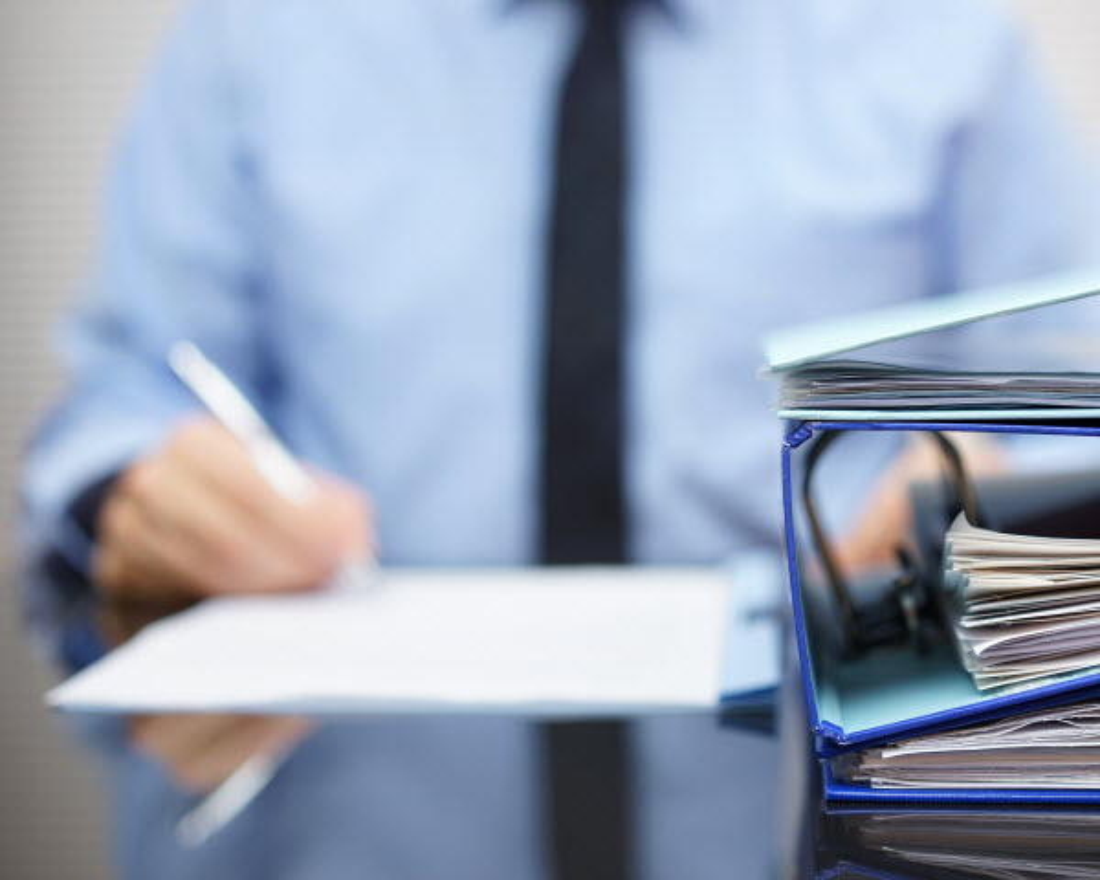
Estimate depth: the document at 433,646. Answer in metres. About 0.742 metres
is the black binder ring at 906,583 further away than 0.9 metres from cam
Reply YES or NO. NO
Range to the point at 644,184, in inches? About 43.1 inches
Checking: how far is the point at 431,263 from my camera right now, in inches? About 43.4 inches
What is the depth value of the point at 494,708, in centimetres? About 66.4 centimetres
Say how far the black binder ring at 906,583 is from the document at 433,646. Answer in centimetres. About 19.5 centimetres
